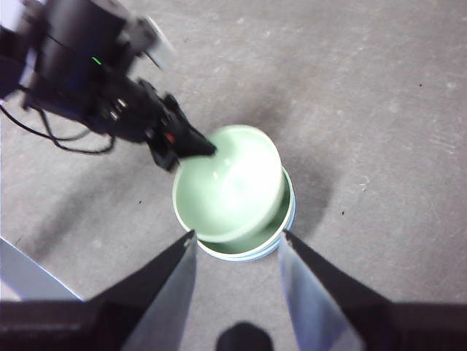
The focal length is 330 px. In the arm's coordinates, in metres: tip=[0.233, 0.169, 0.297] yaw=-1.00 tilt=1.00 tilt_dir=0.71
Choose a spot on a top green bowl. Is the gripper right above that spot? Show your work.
Top green bowl: pixel (228, 193)
Spot straight below the gripper: (290, 346)
Error right in the image ≈ -0.054 m
Error up in the image ≈ 0.147 m
Image right, in the arm's axes = (cos(yaw), sin(yaw)) = (cos(-1.00), sin(-1.00)) = (0.540, -0.841)
Image up, in the arm's axes = (-sin(yaw), cos(yaw)) = (0.841, 0.540)
Move = error right × image right + error up × image up = -0.054 × (0.540, -0.841) + 0.147 × (0.841, 0.540) = (0.094, 0.125) m
New position = tip + move = (0.233, 0.169) + (0.094, 0.125) = (0.327, 0.294) m
Distance to move = √(0.094² + 0.125²) = 0.156 m
Lined up (within 0.02 m)? 0.156 ≥ 0.02, so no
